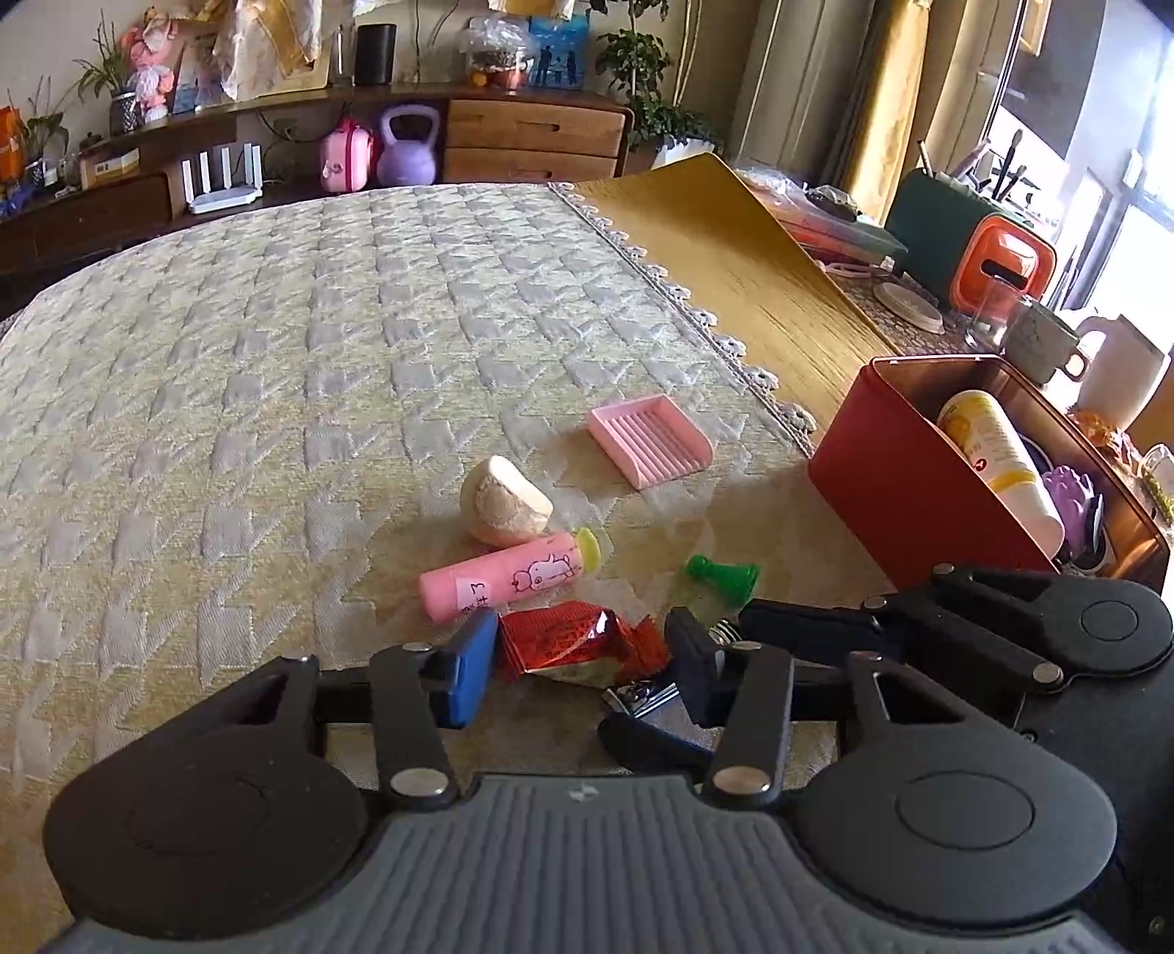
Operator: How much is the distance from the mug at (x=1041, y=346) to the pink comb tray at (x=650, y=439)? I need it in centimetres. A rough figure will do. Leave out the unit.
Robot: 51
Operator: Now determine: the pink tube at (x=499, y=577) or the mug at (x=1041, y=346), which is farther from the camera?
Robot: mug
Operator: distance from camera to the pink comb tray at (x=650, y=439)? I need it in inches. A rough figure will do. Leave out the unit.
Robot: 9
